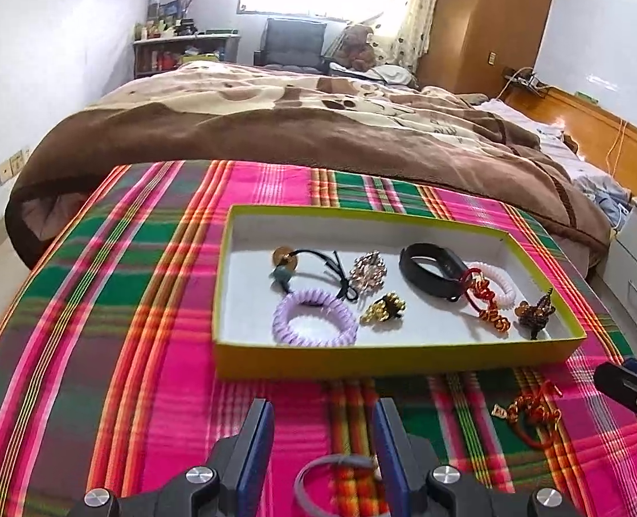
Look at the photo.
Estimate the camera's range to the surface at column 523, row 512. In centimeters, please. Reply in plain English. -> Approximately 5.6 centimetres.
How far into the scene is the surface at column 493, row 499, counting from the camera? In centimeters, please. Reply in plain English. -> Approximately 6.2 centimetres.
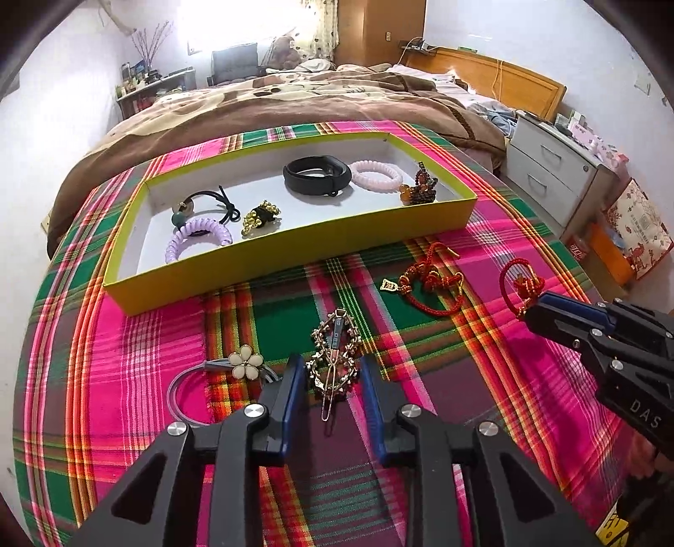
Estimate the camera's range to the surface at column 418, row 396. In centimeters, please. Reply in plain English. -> Approximately 11.9 centimetres.
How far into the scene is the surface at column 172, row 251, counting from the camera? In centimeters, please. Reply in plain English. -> Approximately 16.2 centimetres.
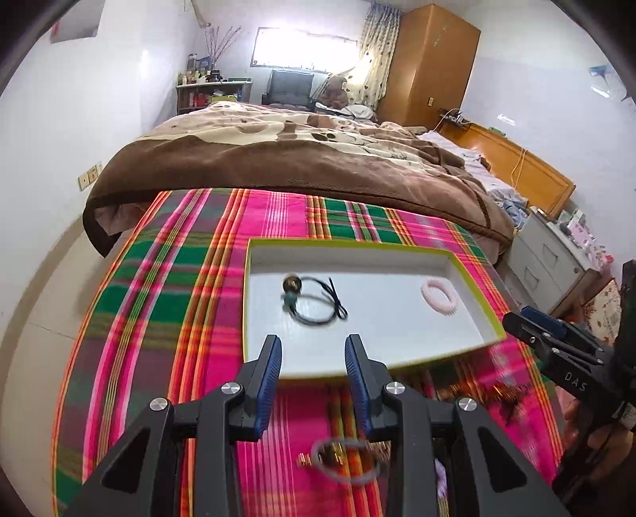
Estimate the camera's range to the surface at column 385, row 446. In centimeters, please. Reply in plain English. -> Approximately 14.7 centimetres.
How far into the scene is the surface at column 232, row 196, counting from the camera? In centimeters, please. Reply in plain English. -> Approximately 36.5 centimetres.
